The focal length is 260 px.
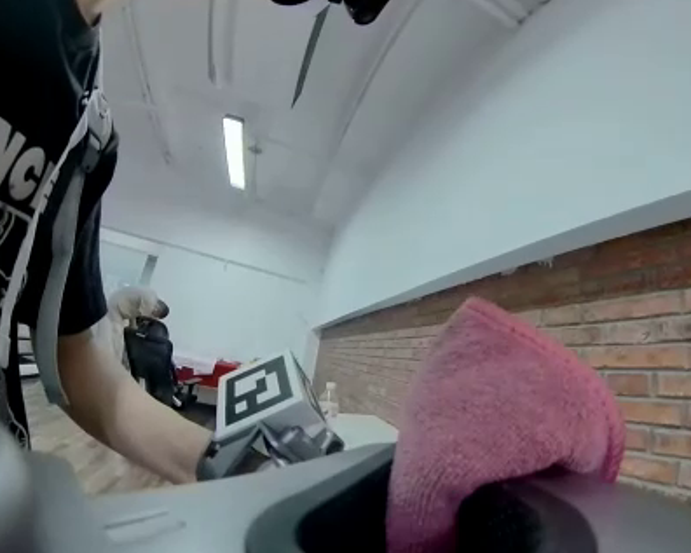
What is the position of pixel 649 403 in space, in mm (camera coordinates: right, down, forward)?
(575, 238, 247)

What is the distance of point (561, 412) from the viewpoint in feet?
0.182

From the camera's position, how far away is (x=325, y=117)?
2.529 meters

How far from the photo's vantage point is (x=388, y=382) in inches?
56.63

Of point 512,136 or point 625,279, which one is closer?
point 625,279

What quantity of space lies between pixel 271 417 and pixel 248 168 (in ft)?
12.192

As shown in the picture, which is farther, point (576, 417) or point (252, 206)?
point (252, 206)

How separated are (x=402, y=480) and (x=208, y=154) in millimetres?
4330

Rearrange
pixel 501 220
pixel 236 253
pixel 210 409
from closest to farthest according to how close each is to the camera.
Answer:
pixel 501 220 < pixel 210 409 < pixel 236 253

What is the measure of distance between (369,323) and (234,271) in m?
2.775

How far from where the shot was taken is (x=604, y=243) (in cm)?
46.0

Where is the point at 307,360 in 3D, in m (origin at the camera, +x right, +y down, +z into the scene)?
(-0.588, 1.212, 3.874)

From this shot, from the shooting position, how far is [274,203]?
4284 mm

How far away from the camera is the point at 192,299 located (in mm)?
3861

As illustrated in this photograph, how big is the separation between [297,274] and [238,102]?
7.979 ft

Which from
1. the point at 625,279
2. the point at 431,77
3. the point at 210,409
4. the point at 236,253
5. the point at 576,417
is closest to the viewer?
the point at 576,417

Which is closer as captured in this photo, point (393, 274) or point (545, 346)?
point (545, 346)

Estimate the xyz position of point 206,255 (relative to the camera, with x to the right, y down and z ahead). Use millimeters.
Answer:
(-2089, -342, 4042)

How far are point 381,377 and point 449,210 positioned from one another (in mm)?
1073

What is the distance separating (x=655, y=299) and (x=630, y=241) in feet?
0.535

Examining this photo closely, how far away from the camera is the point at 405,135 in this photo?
7.220 ft

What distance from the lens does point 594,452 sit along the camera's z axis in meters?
0.048

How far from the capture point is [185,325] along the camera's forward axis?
3734 mm
